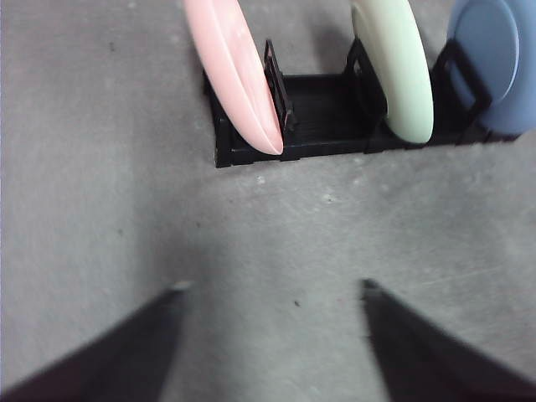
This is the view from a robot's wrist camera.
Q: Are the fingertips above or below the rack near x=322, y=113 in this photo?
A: below
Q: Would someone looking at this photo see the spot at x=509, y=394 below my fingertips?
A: yes
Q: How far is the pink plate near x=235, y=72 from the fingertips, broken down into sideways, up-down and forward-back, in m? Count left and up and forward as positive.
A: 0.029, 0.062, 0.186
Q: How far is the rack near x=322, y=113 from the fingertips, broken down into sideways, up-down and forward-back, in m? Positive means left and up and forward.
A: -0.058, 0.009, 0.371
